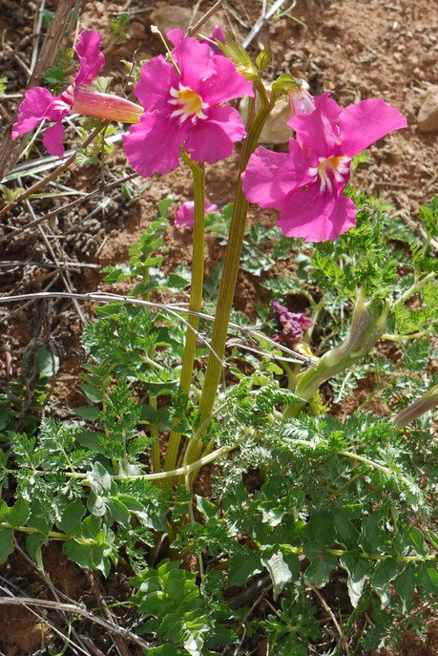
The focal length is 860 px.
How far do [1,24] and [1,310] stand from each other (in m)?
1.06

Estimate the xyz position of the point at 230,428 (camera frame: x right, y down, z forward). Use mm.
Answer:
(28, 245, 2108)

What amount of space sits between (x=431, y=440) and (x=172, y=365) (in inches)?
29.7

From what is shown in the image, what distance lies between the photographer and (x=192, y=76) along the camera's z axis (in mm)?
1589

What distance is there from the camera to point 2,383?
2480mm

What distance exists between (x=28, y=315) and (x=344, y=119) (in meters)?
1.32

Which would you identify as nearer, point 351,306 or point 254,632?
point 254,632

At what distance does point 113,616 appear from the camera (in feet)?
7.28

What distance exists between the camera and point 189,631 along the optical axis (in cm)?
193

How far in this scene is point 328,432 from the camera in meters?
1.97

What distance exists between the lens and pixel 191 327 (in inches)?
79.2

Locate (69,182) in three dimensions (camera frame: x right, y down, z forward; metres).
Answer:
(-0.49, -0.48, 2.82)

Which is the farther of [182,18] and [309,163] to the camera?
[182,18]

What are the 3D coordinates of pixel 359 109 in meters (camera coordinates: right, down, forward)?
(0.26, -0.41, 1.61)

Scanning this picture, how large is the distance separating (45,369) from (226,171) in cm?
94

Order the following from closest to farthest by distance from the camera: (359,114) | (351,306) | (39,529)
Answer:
(359,114) < (39,529) < (351,306)

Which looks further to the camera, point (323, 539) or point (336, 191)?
point (323, 539)

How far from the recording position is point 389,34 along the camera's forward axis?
3.21m

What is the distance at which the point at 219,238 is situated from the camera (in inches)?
110

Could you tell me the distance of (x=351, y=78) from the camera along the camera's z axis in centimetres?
311

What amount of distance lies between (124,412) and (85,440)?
0.42 feet

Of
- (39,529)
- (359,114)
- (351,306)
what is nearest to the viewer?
(359,114)

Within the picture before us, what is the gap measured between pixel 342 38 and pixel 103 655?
2261 millimetres
